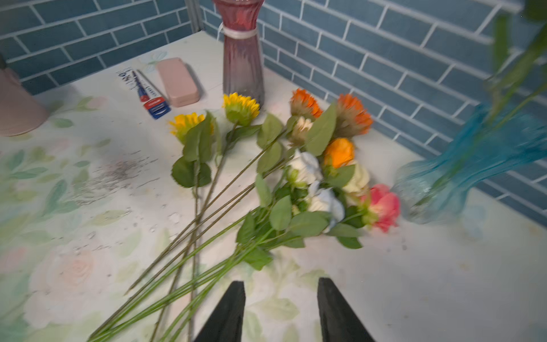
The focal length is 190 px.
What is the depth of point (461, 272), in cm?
33.7
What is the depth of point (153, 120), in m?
0.453
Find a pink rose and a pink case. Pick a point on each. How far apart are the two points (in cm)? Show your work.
Pink rose: at (384, 205), depth ≈ 33.2 cm
Pink case: at (181, 88), depth ≈ 47.7 cm
Offset in the image plane ≈ 49.2 cm
Depth offset = 47.7 - 33.2 = 14.5 cm
Distance = sqrt(offset in the image plane^2 + depth offset^2) = sqrt(49.2^2 + 14.5^2) = 51.3 cm
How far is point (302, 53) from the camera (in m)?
0.530
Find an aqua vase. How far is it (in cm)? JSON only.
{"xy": [489, 147], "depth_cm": 23.1}
